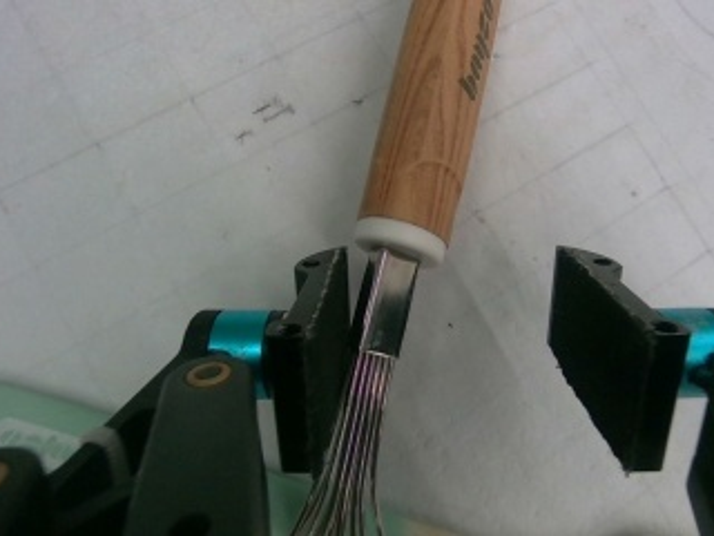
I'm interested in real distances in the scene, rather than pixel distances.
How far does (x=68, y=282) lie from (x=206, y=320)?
0.054 metres

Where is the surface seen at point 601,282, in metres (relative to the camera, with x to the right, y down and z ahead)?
(0.040, 0.002, 0.076)

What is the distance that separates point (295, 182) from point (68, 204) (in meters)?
0.052

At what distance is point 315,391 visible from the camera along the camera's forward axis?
72 mm

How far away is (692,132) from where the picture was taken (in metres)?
0.122

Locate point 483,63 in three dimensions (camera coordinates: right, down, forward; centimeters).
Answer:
(2.9, -4.6, 10.7)

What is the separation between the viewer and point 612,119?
12.2cm

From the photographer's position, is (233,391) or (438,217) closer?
(233,391)

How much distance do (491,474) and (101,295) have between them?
9.8cm

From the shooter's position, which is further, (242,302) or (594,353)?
(242,302)

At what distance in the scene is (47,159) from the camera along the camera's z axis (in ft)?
0.386

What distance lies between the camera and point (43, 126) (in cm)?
11.9

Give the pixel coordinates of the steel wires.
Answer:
[358,445]

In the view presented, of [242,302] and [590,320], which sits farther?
[242,302]

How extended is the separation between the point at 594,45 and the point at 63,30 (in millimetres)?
133

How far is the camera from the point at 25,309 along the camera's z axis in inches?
4.48

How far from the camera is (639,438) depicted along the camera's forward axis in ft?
0.219

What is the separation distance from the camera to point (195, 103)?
0.393 ft
